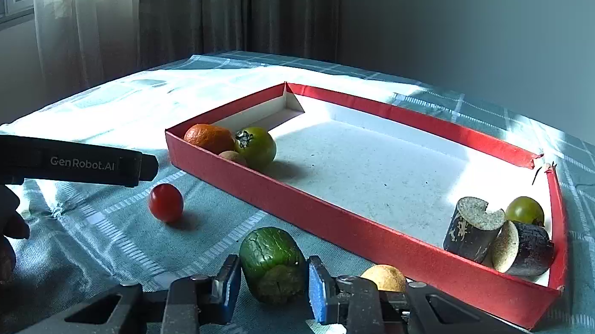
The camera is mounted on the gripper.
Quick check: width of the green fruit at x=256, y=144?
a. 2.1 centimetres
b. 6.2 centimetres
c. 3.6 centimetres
c.
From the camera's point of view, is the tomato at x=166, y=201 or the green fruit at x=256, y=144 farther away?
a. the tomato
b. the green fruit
b.
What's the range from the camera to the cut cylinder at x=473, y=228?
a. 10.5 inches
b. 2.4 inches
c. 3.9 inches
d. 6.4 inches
d.
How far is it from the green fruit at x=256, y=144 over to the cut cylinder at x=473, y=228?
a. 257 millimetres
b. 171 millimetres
b.
